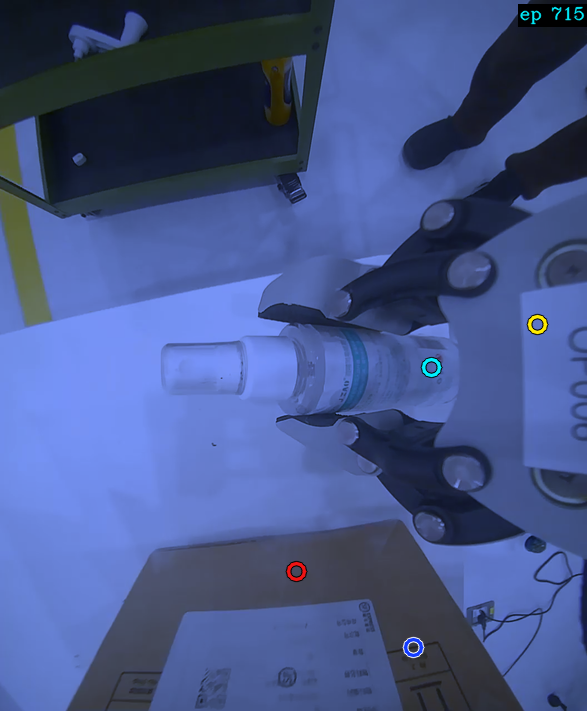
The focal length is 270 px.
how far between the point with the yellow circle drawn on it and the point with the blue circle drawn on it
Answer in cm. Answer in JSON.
{"estimate_cm": 19.7}
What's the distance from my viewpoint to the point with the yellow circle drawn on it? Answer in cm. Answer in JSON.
{"estimate_cm": 4.5}
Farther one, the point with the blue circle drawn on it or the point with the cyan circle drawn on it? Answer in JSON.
{"estimate": "point with the blue circle drawn on it"}
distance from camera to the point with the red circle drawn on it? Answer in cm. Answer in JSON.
{"estimate_cm": 20.6}
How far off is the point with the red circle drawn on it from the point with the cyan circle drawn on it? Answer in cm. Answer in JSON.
{"estimate_cm": 19.2}
